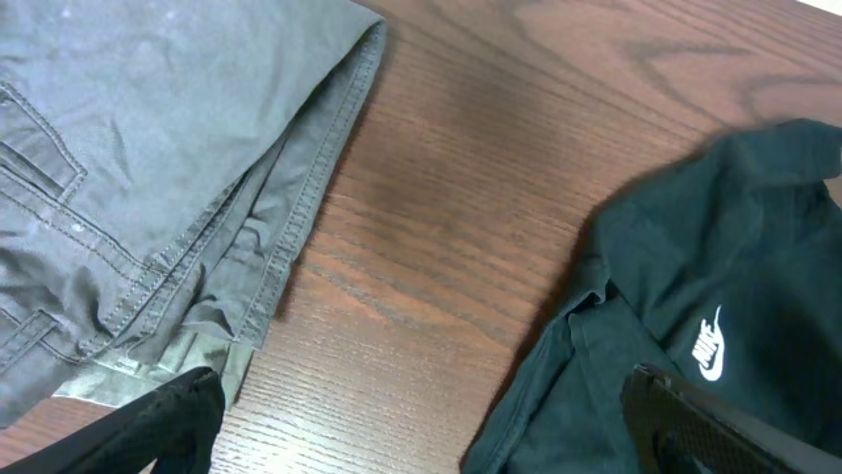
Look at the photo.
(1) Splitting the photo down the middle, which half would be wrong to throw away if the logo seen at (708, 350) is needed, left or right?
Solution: Right.
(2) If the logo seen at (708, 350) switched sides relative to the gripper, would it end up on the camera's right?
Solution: No.
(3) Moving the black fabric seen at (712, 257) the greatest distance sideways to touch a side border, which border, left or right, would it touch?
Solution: Left.
